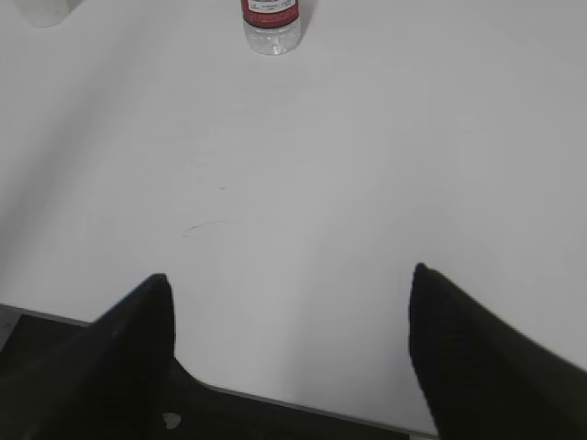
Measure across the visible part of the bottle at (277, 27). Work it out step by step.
Real size: about 6.2 cm
Opposite edges: (244, 27), (300, 27)
Size in pixels = 300 - 244 = 56 px
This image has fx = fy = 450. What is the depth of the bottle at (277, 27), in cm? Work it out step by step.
Distance = focal length * real size / size in pixels = 450 * 6.2 / 56 = 49.8 cm
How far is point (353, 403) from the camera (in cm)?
30.0
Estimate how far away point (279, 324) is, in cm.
33.1
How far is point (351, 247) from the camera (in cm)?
36.4
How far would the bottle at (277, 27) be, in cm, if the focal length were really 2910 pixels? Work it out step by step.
Distance = focal length * real size / size in pixels = 2910 * 6.2 / 56 = 322.2 cm
